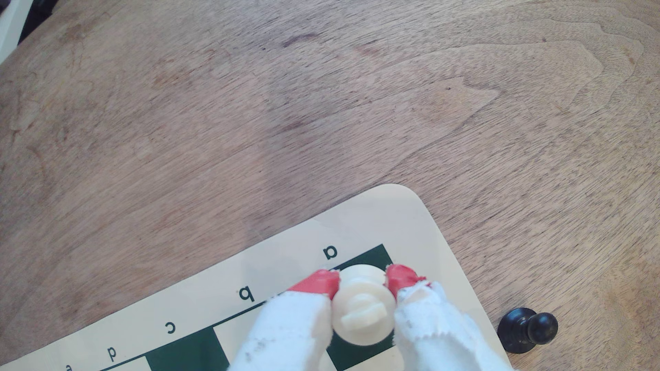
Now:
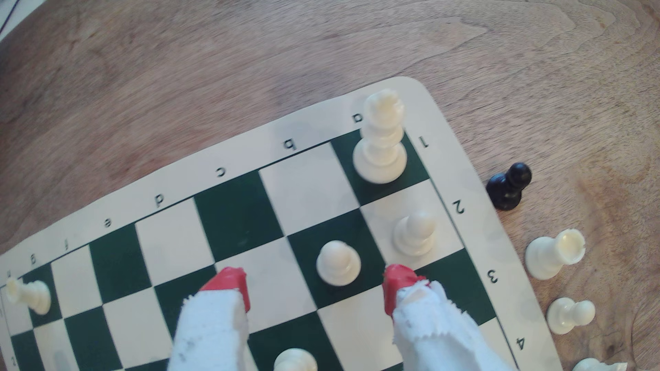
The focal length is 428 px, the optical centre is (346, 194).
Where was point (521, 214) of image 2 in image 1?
[539, 352]
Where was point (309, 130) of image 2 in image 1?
[269, 273]
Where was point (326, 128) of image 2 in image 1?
[290, 268]
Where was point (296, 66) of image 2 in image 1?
[248, 176]
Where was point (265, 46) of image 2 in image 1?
[208, 147]
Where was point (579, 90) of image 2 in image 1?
[612, 164]
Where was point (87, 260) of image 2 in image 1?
out of view
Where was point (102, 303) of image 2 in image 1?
out of view
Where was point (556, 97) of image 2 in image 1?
[586, 181]
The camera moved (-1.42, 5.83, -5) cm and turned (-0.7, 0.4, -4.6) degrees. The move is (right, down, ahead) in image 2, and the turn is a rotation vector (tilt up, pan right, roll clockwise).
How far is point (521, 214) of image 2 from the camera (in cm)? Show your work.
Match in image 1: (539, 352)
Lens distortion: too large to triangulate
Depth ≈ 19.6 cm
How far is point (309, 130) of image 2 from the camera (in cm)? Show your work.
Match in image 1: (269, 273)
Lens distortion: small
With the camera's turn undone = (269, 273) rotated by (0.7, -0.4, 4.6) degrees = (260, 261)
Parallax in y = 261 - 130 = 131 px
Pixels from centre = 261 - 194 = 67 px
Depth = (focal length * move down - pixels from centre * move ahead) / parallax = (428 * 5.83 - 67 * (-5)) / 131 = (2495.24 - (-335)) / 131 = 2830.24 / 131 = 21.6 cm
